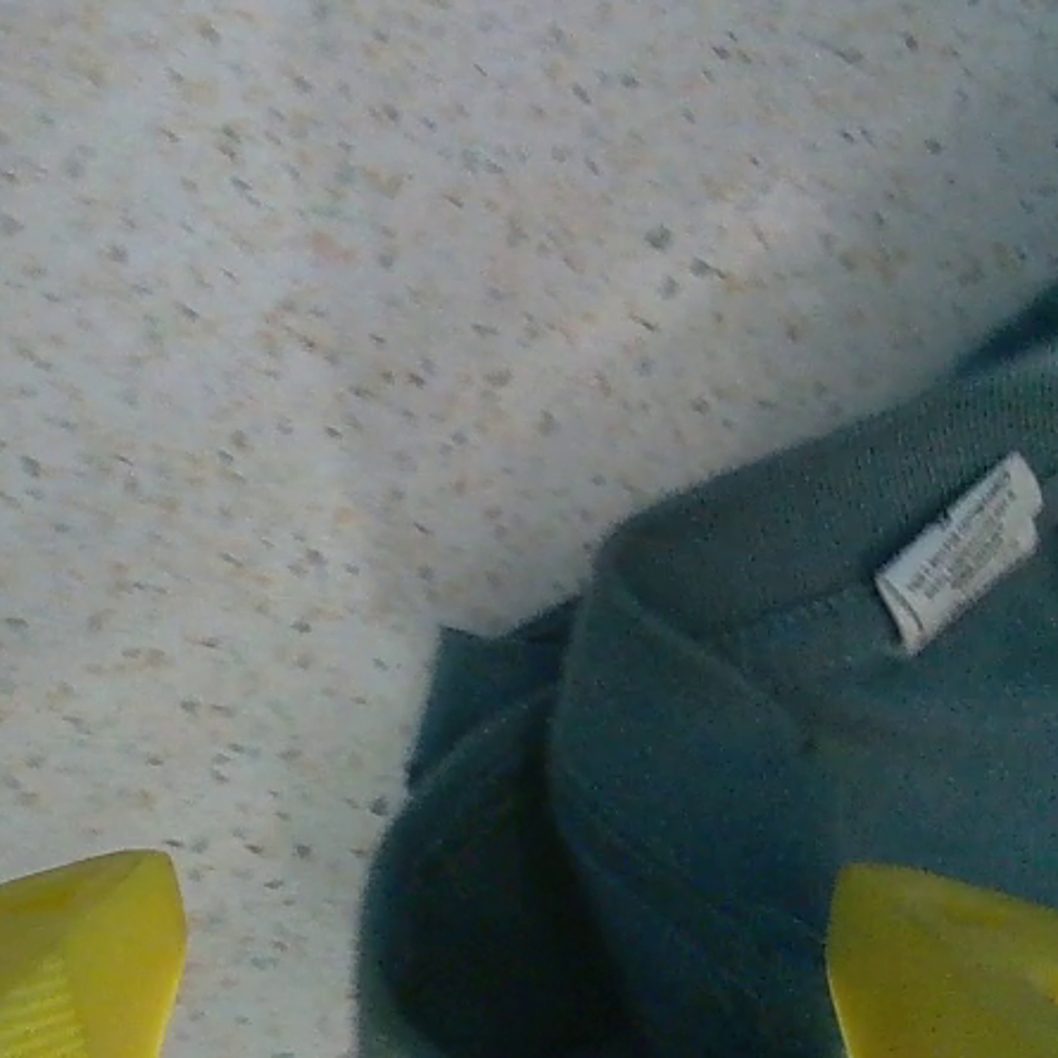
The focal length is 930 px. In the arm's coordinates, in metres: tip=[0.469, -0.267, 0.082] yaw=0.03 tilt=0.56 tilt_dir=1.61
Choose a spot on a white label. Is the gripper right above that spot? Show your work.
White label: at (959, 550)
Going straight down, the gripper lands at: (506, 850)
Gap right in the image: about 0.069 m
Gap up in the image: about 0.041 m
Image right, in the arm's axes = (cos(yaw), sin(yaw)) = (cos(0.03), sin(0.03)) = (1.000, 0.030)
Image up, in the arm's axes = (-sin(yaw), cos(yaw)) = (-0.030, 1.000)
Move = gap right * image right + gap up * image up = 0.069 * (1.000, 0.030) + 0.041 * (-0.030, 1.000) = (0.068, 0.043) m
New position = tip + move = (0.469, -0.267) + (0.068, 0.043) = (0.537, -0.224) m
Length of the move = sqrt(0.068^2 + 0.043^2) = 0.080 m
Lined up (within 0.02 m)? 0.080 >= 0.02, so no
